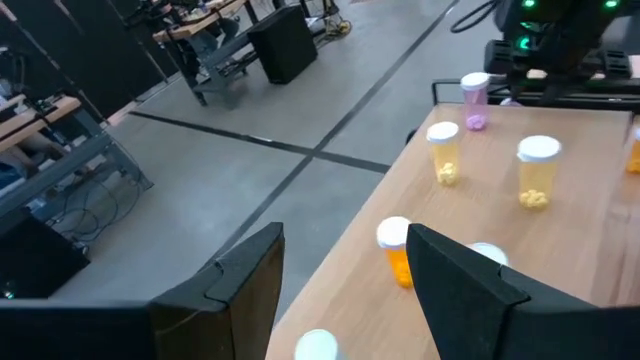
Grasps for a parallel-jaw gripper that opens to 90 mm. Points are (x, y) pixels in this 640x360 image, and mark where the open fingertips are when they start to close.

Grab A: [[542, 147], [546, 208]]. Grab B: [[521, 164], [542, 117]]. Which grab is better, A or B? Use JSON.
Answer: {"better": "A", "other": "finger_hits_object"}

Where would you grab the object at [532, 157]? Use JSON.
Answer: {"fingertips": [[502, 172], [573, 177]]}

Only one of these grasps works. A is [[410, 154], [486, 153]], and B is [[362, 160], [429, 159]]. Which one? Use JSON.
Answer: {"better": "A", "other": "finger_hits_object"}

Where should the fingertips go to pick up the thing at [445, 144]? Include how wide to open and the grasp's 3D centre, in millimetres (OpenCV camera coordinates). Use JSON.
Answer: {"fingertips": [[420, 158], [472, 151]], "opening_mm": 47, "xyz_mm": [119, -26, 312]}

